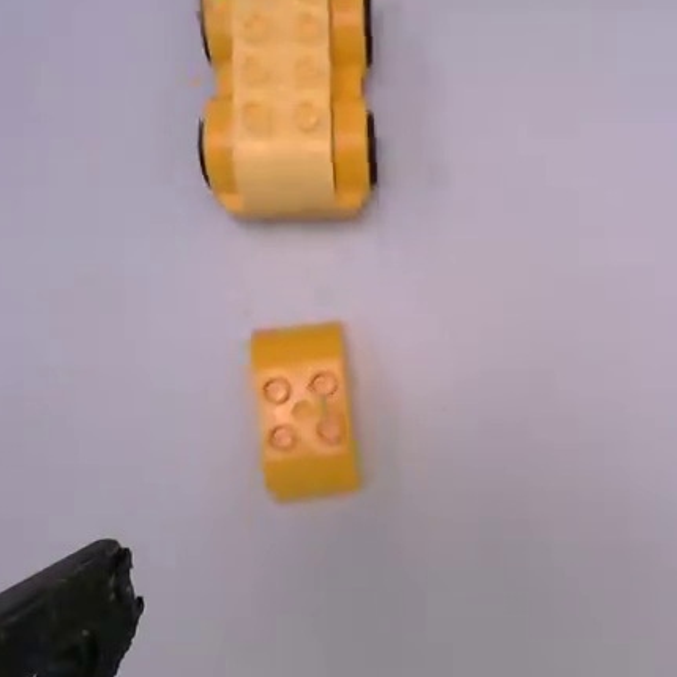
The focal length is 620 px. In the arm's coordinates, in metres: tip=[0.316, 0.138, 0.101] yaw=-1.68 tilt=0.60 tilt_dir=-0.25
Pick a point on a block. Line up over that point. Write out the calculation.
Block: pixel (305, 411)
Going straight down, the gripper lands at: (399, 493)
Gap right in the picture ≈ -0.032 m
Gap up in the picture ≈ 0.030 m
Picture right, in the arm's axes = (cos(yaw), sin(yaw)) = (cos(-1.68), sin(-1.68)) = (-0.109, -0.994)
Picture up, in the arm's axes = (-sin(yaw), cos(yaw)) = (0.994, -0.109)
Move = gap right × picture right + gap up × picture up = -0.032 × (-0.109, -0.994) + 0.030 × (0.994, -0.109) = (0.033, 0.029) m
Target = tip + move = (0.316, 0.138) + (0.033, 0.029) = (0.349, 0.167) m
Length of the move = √(0.033² + 0.029²) = 0.044 m
Already lined up (within 0.02 m)? 0.044 ≥ 0.02, so no
